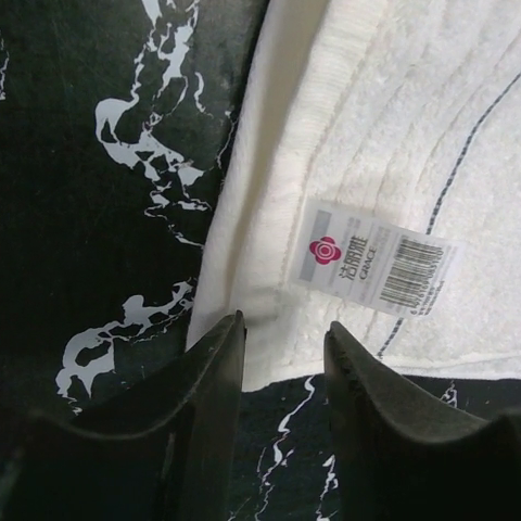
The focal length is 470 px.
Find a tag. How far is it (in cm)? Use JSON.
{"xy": [368, 261], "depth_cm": 15.2}
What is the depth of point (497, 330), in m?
0.22
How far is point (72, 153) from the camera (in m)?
0.11
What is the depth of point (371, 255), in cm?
15.1
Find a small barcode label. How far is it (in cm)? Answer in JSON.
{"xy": [419, 257], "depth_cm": 16.0}
